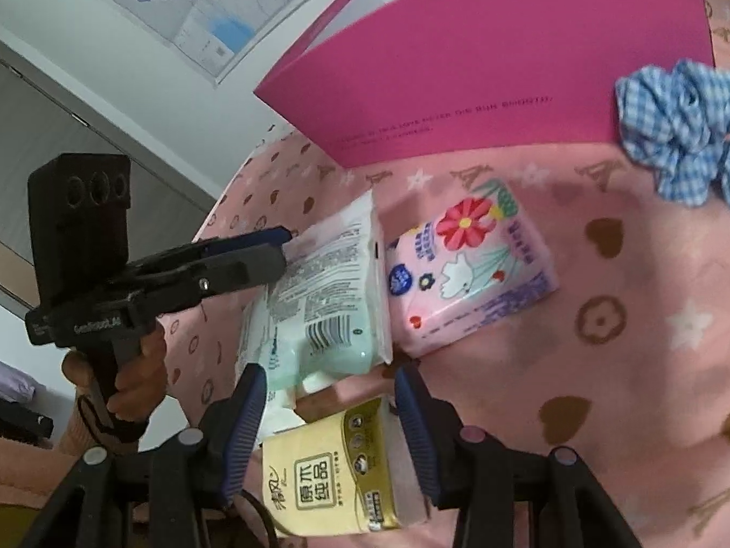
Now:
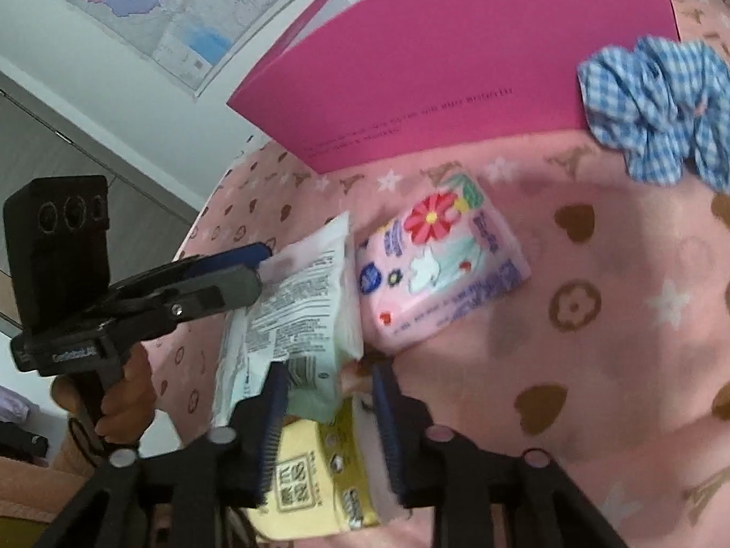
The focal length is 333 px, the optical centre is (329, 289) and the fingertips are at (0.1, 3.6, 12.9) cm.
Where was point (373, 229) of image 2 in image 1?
[403, 229]
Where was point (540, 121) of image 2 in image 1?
[574, 132]
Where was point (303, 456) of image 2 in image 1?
[326, 455]
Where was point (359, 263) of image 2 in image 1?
[388, 263]
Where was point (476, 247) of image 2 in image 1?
[510, 257]
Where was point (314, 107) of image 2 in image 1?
[344, 101]
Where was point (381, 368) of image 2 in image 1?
[406, 370]
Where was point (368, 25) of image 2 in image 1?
[406, 23]
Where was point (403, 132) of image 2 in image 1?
[434, 132]
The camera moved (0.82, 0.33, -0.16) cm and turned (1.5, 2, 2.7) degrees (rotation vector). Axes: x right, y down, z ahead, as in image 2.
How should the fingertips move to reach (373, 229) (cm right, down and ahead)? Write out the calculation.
Same point in image 1: (403, 229)
Lens distortion: too large to triangulate
Depth ~ 19.7 cm
Right of the camera = (x - centre x) * depth / focal length = (373 - 329) * 19.7 / 333 = 2.6 cm
Down from the camera = (y - centre y) * depth / focal length = (229 - 289) * 19.7 / 333 = -3.5 cm
From the fingertips = (right, down, depth) - fingertips = (2.6, -3.5, 19.7) - (0.1, 3.6, 12.9) = (2.5, -7.1, 6.8) cm
Between the fingers? no
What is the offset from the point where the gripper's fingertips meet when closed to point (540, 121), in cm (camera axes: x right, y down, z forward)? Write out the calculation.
Same point in image 1: (574, 132)
Lens distortion: too large to triangulate
Depth ~ 13.2 cm
Right of the camera ~ 11.1 cm
Down from the camera ~ -8.8 cm
From the fingertips = (right, down, depth) - fingertips = (11.1, -8.8, 13.2) - (0.1, 3.6, 12.9) = (11.0, -12.4, 0.3) cm
Between the fingers? no
